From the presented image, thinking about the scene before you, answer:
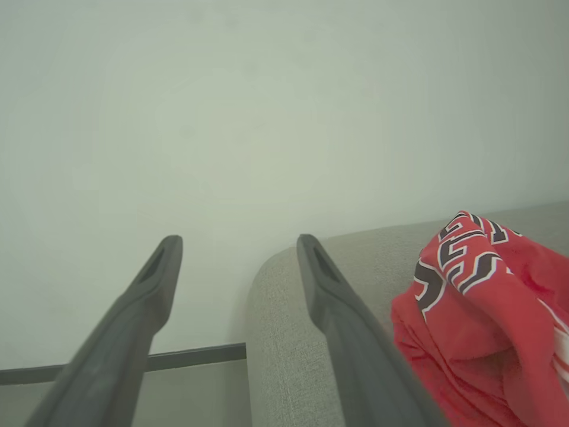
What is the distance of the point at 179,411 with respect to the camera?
0.54 meters

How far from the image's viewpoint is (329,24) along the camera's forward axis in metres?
0.38

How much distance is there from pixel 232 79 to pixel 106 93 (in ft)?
0.55

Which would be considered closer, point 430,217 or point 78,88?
point 78,88

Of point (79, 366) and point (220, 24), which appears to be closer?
point (79, 366)

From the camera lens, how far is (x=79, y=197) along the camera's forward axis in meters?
0.43

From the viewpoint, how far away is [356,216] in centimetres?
50.8

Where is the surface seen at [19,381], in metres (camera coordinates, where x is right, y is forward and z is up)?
(-0.608, 0.577, -0.386)

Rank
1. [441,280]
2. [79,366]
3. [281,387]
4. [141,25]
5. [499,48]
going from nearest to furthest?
[79,366], [441,280], [281,387], [141,25], [499,48]

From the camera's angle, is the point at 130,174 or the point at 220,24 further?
the point at 130,174

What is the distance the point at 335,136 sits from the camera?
0.45m

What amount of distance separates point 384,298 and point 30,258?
56.5 centimetres

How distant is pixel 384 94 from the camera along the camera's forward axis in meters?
0.43

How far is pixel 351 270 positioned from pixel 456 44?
0.32 meters

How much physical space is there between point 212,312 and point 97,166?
33.6cm

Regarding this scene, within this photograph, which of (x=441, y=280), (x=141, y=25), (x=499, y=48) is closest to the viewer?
(x=441, y=280)

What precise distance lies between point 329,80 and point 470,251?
0.30 metres

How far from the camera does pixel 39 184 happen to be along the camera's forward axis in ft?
1.35

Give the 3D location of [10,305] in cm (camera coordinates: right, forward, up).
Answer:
(-52.7, 49.7, -17.6)

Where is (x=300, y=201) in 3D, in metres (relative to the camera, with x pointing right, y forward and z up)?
(0.025, 0.485, 0.019)

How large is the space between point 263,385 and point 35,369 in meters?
0.64

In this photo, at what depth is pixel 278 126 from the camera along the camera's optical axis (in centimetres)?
42.7

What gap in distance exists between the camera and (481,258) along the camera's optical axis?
0.19 meters
